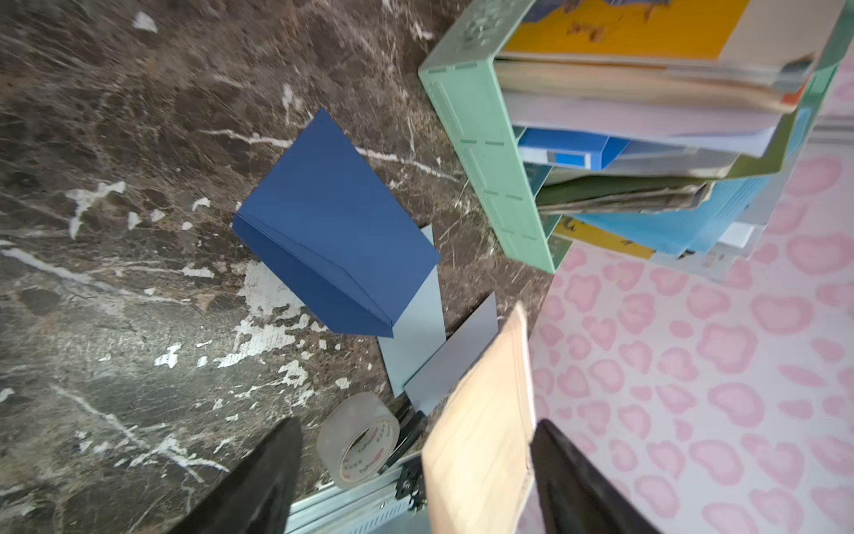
The sideways correction needed to align the end effector with the dark blue paper envelope at (332, 221) is 8 centimetres to the left.
